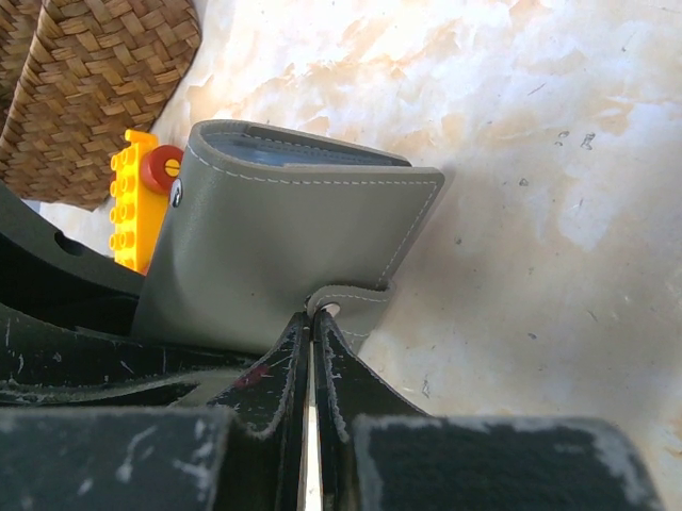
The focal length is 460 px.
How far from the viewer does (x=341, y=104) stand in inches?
7.31

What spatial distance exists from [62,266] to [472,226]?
0.381 feet

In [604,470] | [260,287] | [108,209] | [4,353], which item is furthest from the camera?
[108,209]

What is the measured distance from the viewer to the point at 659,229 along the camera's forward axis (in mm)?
111

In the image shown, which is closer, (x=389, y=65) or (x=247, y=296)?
(x=247, y=296)

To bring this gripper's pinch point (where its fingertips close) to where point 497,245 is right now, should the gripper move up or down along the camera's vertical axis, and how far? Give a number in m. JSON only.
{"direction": "up", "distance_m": 0.025}

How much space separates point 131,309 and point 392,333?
0.282 feet

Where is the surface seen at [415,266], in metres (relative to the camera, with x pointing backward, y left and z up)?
(-0.158, -0.025, -0.004)

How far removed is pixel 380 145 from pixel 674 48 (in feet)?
0.29

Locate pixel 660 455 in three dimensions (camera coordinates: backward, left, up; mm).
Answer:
(-108, -74, -47)

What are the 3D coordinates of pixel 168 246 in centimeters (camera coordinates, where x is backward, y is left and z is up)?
(-11.9, 4.5, 0.2)

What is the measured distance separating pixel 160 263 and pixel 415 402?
0.09 metres

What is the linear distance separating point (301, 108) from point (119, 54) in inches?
4.89

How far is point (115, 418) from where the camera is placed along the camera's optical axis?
33mm

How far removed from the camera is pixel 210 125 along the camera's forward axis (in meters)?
0.12

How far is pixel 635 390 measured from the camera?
0.11 metres

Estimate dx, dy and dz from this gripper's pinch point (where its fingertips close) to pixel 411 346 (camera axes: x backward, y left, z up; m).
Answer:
(-0.009, -0.033, -0.009)

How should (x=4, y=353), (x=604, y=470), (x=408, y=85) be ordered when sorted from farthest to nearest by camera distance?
(x=408, y=85)
(x=4, y=353)
(x=604, y=470)

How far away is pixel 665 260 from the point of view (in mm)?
109

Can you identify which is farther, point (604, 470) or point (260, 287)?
point (260, 287)

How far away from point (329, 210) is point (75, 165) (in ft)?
0.87

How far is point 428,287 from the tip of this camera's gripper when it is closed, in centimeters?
4.0

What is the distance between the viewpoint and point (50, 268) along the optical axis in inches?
4.38

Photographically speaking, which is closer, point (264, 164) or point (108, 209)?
point (264, 164)

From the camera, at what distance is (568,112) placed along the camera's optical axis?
0.13 m

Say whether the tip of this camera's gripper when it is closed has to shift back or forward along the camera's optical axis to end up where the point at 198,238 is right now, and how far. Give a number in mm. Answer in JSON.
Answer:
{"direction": "back", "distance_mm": 32}

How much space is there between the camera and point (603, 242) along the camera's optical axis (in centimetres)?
11.9
